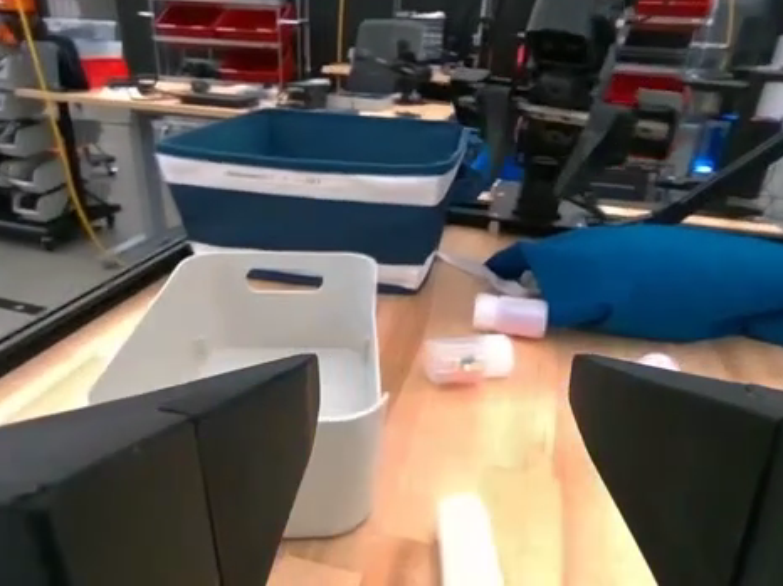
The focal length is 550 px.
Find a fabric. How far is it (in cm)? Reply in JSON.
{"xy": [683, 284], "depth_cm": 47.3}
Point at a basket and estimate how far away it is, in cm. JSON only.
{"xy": [316, 182], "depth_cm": 47.3}
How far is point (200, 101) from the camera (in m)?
2.155
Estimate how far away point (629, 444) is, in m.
0.089
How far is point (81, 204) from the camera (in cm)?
277.2
